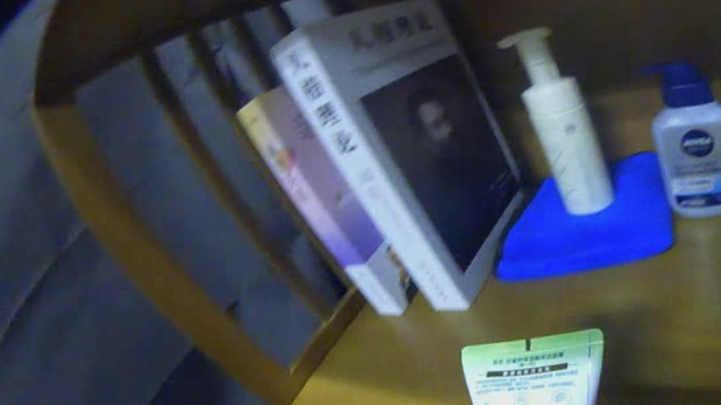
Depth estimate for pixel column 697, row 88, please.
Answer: 21.4 cm
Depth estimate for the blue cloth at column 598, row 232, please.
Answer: 28.1 cm
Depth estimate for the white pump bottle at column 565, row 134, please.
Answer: 29.8 cm
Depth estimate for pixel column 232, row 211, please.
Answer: 37.0 cm
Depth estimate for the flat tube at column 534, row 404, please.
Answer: 11.5 cm
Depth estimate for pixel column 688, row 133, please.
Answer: 22.4 cm
